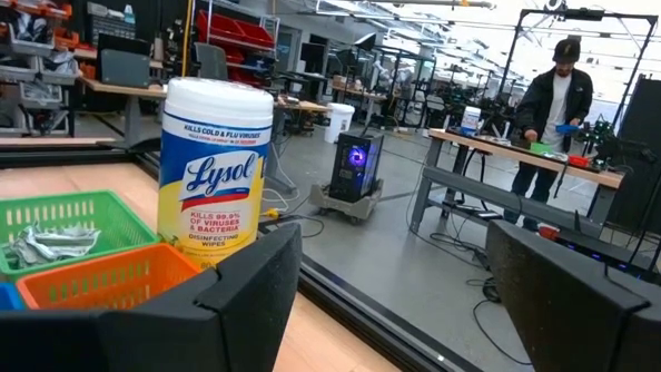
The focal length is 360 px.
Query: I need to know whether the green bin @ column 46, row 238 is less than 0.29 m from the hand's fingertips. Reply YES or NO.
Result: NO.
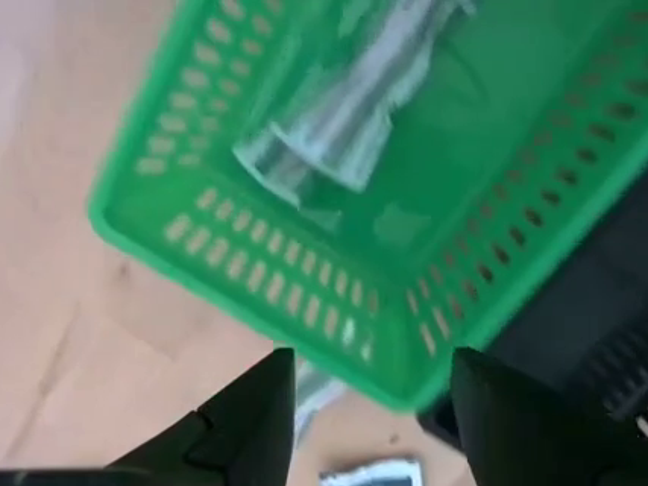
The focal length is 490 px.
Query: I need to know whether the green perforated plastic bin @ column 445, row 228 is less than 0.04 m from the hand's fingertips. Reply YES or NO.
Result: NO.
